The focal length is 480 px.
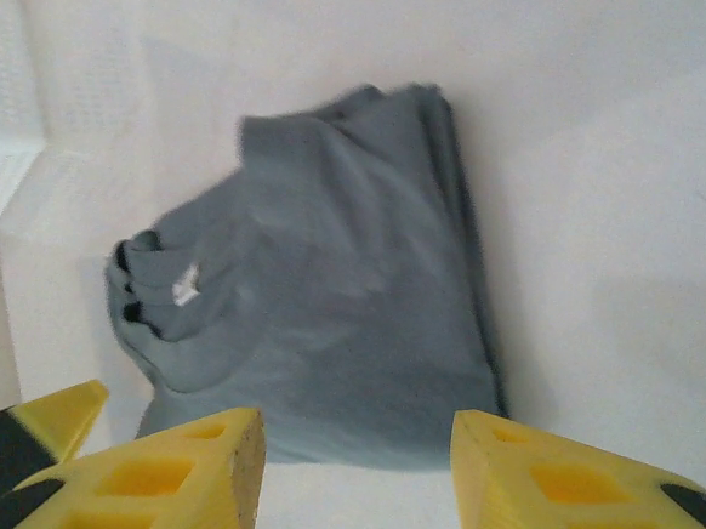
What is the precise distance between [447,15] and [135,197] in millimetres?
289

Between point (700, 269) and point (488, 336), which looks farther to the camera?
point (488, 336)

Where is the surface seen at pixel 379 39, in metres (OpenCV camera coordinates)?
(0.012, -0.103, 0.216)

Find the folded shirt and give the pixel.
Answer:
(330, 299)

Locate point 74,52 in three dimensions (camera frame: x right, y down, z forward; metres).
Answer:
(-0.263, -0.200, 0.444)

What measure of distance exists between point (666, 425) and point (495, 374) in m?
0.057

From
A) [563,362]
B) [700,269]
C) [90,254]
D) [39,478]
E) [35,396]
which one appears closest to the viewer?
[39,478]

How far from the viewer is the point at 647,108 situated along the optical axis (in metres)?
0.150

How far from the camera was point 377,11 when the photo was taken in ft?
0.706

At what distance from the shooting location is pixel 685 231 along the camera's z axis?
146 mm

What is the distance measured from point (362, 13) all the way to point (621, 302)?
0.168m

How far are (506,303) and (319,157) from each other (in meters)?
0.094

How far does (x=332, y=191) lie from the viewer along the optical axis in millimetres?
193

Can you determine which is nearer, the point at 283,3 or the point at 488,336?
the point at 488,336

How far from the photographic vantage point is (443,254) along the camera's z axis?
179 millimetres

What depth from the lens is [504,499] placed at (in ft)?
0.213

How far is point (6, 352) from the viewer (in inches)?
26.64

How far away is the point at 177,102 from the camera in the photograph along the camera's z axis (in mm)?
331
